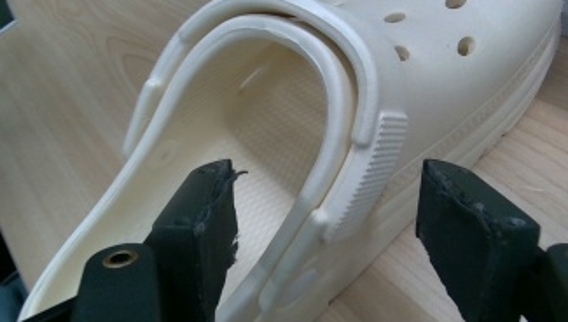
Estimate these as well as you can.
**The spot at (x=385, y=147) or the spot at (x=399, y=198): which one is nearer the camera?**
spot at (x=385, y=147)

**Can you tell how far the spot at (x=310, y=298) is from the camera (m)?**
0.139

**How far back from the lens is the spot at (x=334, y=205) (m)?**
0.096

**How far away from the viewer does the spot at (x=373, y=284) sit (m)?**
0.159

